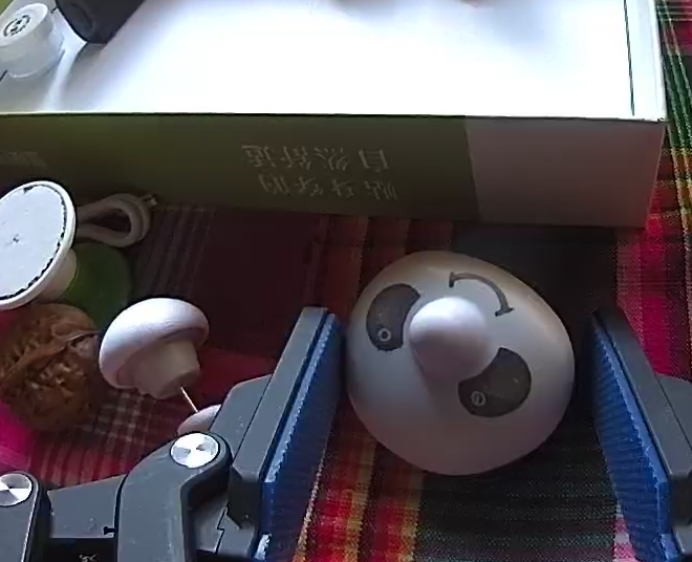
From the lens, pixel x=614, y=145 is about 0.111 metres away.
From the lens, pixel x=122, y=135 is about 0.148 metres away.
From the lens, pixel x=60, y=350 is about 0.133 metres away.
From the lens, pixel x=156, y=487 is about 0.081 metres away.
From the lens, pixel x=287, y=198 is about 0.153 metres away.
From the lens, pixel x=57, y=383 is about 0.132 metres away.
